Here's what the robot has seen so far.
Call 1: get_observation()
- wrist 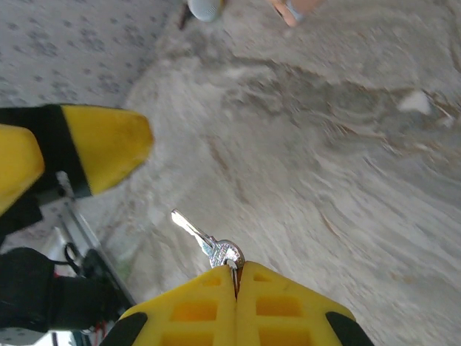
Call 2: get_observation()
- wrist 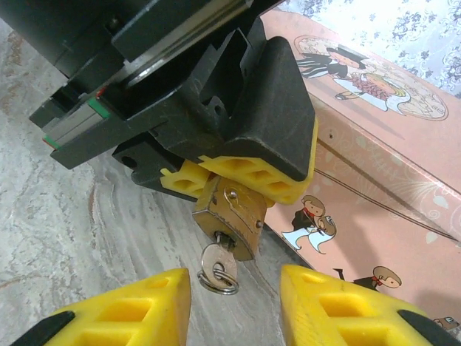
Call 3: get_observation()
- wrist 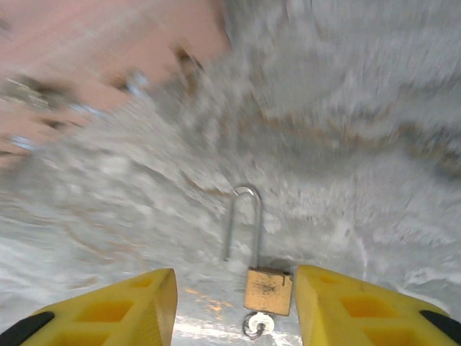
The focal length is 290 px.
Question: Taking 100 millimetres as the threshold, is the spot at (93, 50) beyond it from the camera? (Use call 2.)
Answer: No

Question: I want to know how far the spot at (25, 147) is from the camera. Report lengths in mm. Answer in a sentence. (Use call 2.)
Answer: The spot at (25, 147) lies at roughly 173 millimetres from the camera.

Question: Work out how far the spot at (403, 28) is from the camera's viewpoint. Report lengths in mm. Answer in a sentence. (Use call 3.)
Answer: By my estimate, the spot at (403, 28) is 189 millimetres from the camera.

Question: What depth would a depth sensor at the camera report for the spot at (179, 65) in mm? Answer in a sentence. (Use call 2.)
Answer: By my estimate, the spot at (179, 65) is 79 millimetres from the camera.

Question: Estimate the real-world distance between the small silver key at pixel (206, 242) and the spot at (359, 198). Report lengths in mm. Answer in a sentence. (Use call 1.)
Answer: Measured in 3D, the distance from the small silver key at pixel (206, 242) to the spot at (359, 198) is 155 millimetres.

